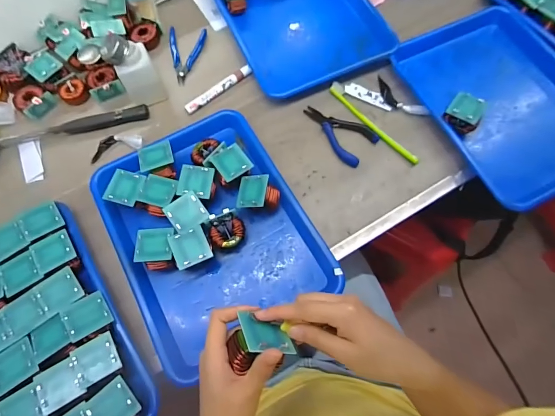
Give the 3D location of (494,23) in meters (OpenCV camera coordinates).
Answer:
(0.403, -0.344, 0.624)

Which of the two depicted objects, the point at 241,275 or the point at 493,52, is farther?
the point at 493,52

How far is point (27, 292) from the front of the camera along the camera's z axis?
1.357ft

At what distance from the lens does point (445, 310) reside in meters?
1.130

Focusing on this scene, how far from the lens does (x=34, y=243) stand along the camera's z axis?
43.9 centimetres

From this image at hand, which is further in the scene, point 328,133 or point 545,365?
point 545,365

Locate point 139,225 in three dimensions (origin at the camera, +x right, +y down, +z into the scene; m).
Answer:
(-0.199, 0.025, 0.486)

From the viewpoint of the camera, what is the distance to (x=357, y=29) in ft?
2.078

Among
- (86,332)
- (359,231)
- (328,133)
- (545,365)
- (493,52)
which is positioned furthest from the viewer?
(545,365)

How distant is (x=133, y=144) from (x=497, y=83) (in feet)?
2.045

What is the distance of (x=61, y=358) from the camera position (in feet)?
1.277

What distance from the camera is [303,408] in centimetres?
43.2

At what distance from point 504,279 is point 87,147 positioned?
1.435m

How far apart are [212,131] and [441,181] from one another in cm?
35.8

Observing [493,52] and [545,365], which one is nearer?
[493,52]

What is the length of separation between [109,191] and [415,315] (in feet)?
3.476

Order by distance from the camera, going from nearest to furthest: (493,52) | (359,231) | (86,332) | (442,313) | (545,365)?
(86,332) < (359,231) < (493,52) < (442,313) < (545,365)

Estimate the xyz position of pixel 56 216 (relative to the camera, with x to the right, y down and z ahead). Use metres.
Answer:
(-0.295, 0.012, 0.449)

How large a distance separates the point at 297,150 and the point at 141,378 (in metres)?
0.374

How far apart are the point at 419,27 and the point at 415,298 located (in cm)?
83.8

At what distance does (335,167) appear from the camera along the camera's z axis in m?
0.520

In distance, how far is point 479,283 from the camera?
4.440 ft

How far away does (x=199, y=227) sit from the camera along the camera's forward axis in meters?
0.441
